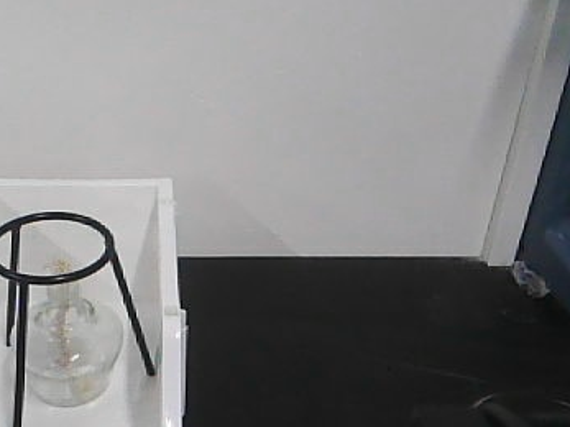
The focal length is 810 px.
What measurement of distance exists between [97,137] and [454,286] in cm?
33.4

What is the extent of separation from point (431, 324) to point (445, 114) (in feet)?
0.576

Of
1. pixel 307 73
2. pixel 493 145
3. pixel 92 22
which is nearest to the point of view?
pixel 92 22

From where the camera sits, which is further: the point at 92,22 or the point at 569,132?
the point at 569,132

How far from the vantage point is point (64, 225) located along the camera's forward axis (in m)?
0.544

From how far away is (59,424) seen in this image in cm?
53.6

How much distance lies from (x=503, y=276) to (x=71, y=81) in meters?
0.414

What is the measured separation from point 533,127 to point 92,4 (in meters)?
0.372

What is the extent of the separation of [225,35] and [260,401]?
0.927ft

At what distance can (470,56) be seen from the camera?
0.678m

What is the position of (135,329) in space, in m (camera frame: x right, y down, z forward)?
(-0.103, 0.081, 0.555)

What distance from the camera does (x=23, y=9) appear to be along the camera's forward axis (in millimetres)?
608

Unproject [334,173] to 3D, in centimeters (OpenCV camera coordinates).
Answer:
(4.2, -3.5, 71.5)

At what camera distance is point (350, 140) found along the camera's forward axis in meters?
0.700

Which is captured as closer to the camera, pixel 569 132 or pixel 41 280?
pixel 41 280

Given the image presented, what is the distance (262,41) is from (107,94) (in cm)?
13.0

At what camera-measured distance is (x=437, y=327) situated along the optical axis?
2.220 feet

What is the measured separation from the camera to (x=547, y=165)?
2.347ft

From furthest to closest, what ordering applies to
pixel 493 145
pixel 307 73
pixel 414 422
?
pixel 493 145 > pixel 307 73 > pixel 414 422

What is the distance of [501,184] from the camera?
2.426 feet

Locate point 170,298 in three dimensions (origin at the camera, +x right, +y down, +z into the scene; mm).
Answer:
(-70, 52, 490)

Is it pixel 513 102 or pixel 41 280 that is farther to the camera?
pixel 513 102

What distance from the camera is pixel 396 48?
0.665 m
